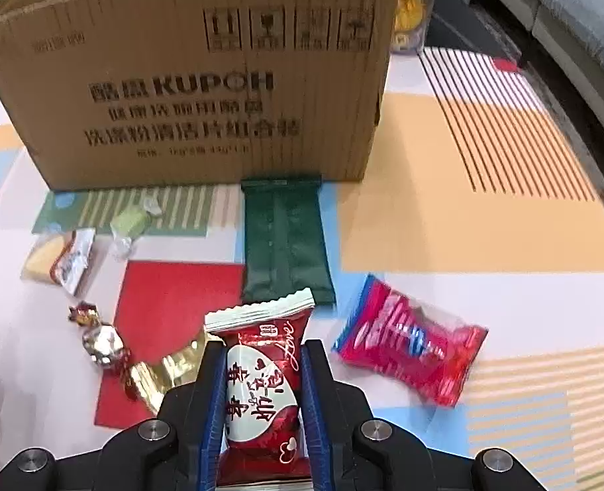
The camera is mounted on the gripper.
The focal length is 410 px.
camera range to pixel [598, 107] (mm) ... 807
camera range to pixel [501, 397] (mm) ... 200
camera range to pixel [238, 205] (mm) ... 267
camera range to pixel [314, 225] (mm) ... 249
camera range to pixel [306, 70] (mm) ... 199
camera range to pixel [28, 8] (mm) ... 144
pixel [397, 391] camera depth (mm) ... 203
